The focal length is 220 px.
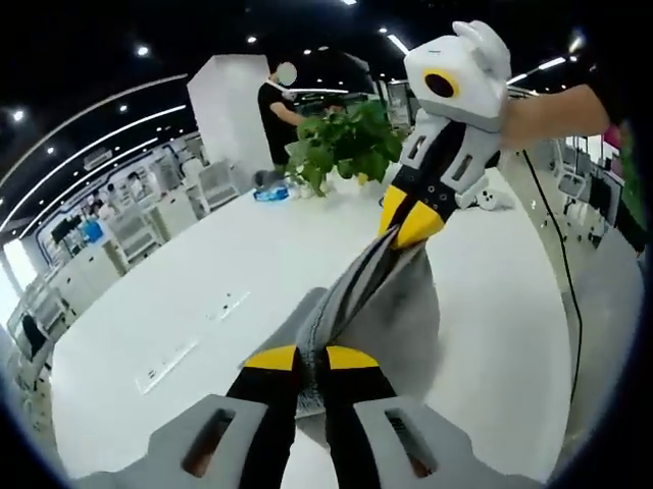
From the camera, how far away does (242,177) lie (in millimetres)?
2701

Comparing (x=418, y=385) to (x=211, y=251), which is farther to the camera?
(x=211, y=251)

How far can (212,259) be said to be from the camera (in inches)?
20.86

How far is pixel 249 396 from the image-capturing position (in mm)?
61

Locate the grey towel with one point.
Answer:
(394, 307)

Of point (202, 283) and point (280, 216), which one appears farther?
point (280, 216)

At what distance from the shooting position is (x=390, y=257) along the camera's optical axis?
167 mm

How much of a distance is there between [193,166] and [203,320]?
3092 millimetres

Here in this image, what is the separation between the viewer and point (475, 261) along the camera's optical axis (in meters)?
0.325

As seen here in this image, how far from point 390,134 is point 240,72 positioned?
315.8cm

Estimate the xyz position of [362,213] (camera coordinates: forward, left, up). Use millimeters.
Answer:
(569, -117, 94)

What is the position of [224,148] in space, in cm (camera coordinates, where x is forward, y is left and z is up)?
(279.0, 141.4, 151.0)

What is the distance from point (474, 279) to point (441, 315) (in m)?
0.104

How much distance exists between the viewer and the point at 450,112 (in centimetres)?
12.3

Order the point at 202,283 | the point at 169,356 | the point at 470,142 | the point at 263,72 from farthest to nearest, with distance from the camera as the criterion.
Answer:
the point at 263,72 > the point at 202,283 > the point at 169,356 > the point at 470,142

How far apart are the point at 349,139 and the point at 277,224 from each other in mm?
322

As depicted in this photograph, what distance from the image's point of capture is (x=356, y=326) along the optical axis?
141mm

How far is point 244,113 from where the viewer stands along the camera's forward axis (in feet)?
8.149
